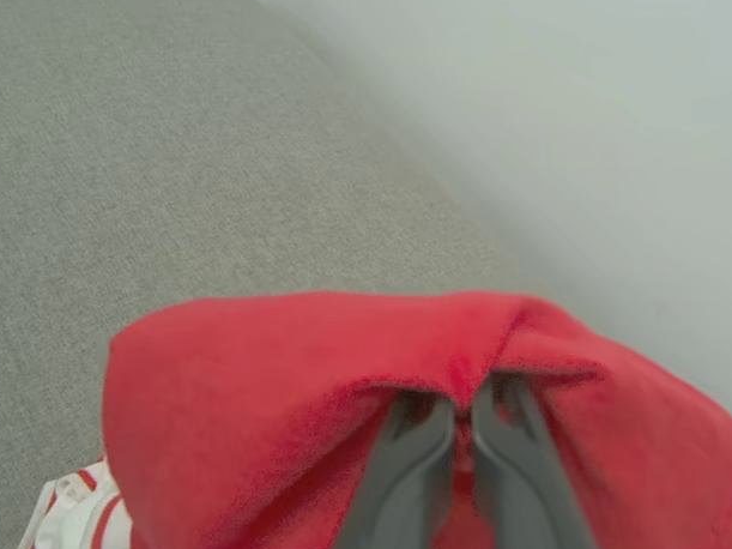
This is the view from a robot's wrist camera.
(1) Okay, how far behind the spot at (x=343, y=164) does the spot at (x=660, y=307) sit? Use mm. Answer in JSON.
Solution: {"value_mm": 73}
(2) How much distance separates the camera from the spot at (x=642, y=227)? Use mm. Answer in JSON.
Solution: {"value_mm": 522}
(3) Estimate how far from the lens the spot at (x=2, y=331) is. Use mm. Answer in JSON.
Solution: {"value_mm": 313}
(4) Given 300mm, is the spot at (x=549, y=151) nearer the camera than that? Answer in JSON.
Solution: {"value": false}
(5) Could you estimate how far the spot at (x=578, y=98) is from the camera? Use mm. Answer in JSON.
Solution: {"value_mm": 532}
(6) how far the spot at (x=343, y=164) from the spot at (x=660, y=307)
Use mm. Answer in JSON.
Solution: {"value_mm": 330}
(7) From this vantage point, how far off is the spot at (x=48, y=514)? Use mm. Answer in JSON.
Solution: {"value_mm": 237}
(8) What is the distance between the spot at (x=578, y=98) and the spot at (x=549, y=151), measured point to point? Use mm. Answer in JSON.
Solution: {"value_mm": 61}
